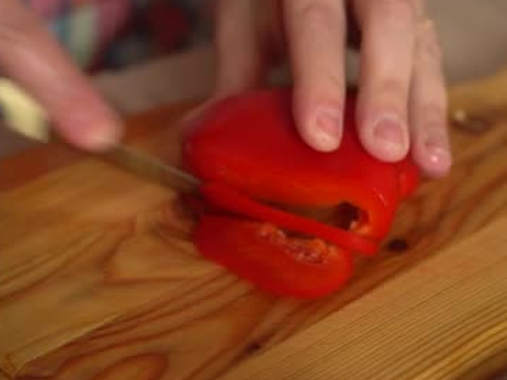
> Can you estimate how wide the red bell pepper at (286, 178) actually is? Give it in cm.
I'd put it at 8.4 cm.
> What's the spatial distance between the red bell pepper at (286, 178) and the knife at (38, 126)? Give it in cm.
Estimated: 10.1 cm.
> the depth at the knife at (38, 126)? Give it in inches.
The camera is 22.0 in from the knife at (38, 126).
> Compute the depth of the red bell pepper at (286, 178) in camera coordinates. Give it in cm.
59.0 cm.
